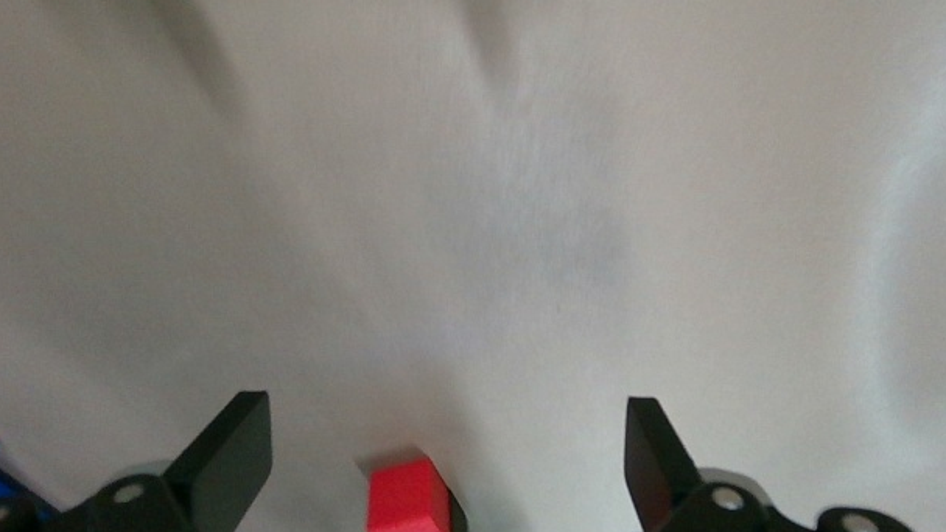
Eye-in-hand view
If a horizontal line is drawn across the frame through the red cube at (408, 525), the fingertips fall above it.
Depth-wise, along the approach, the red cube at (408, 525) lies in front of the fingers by 10.9 centimetres.
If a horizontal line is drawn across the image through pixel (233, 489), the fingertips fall above it.
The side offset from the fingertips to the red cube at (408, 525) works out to 2.7 centimetres to the left.
